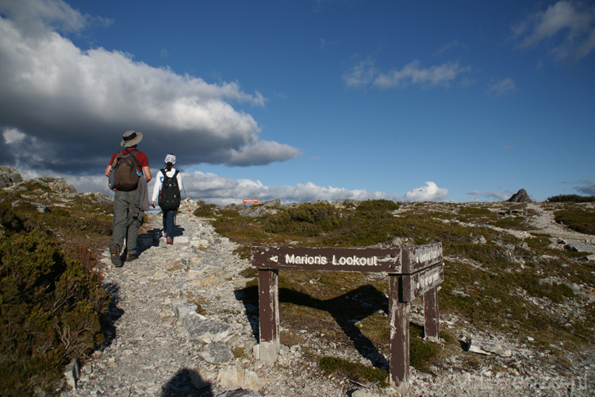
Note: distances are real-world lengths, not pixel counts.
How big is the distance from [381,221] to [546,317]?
11.0m

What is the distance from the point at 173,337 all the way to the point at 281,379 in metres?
2.01

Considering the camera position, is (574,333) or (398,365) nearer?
(398,365)

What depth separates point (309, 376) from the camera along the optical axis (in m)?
4.52

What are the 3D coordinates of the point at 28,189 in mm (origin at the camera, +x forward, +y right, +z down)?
(28406, -22782, -772)

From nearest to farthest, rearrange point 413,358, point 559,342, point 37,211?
1. point 413,358
2. point 559,342
3. point 37,211

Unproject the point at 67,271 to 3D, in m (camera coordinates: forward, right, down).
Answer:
(5.15, -3.52, 1.11)

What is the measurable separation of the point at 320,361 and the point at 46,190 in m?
33.5

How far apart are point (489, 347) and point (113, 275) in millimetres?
7818

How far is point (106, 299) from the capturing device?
17.4 feet

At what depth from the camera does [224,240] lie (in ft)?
46.1

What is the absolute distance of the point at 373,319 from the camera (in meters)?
6.77

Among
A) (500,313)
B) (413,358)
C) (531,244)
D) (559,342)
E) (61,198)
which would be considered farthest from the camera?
(61,198)

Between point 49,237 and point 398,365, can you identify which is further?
point 49,237

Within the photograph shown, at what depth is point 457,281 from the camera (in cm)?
984

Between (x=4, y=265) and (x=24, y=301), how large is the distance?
55 cm

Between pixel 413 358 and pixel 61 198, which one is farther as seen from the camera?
pixel 61 198

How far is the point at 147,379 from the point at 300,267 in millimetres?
2410

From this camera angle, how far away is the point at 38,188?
97.3 feet

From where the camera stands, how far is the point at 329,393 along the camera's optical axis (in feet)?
13.7

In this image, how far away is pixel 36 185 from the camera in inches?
1186

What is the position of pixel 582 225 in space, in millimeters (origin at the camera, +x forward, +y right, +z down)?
(22281, 18923, 1816)

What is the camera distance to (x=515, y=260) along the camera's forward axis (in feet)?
39.7
